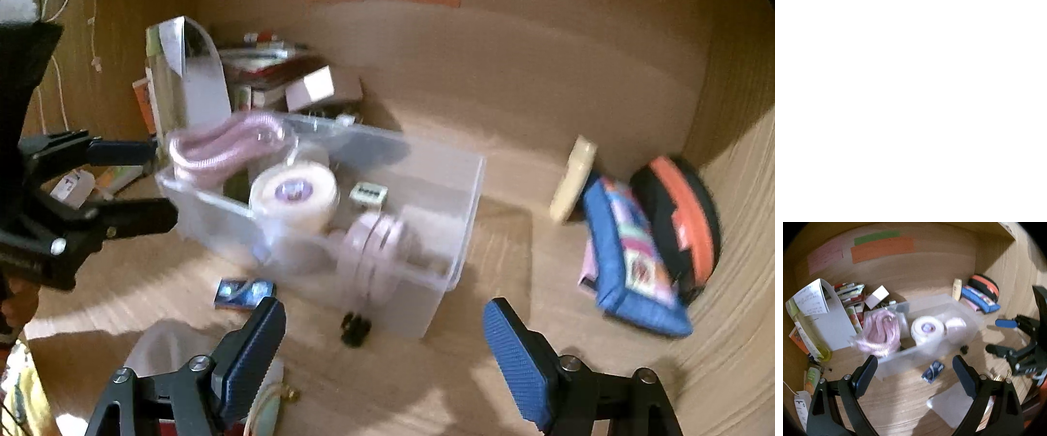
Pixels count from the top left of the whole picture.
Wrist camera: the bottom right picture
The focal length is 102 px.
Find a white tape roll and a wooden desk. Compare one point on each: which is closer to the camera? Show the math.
White tape roll: at (927, 329), depth ≈ 20.5 cm
Wooden desk: at (898, 406), depth ≈ 15.0 cm
Compare the depths: 15.0 < 20.5
Closer to the camera: wooden desk
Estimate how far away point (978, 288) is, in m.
0.336
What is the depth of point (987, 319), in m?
0.322
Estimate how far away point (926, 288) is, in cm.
37.3
